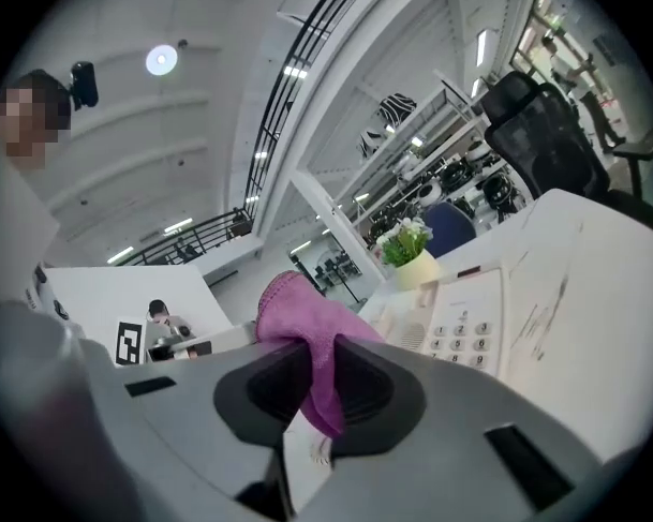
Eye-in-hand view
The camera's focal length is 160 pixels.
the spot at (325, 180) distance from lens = 3.4 m
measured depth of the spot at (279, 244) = 5.8 m
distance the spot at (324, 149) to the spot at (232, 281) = 4.4 m
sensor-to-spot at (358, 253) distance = 2.2 m
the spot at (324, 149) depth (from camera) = 2.6 m
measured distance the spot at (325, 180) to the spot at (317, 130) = 1.7 m
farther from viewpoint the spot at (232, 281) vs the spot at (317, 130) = the spot at (232, 281)
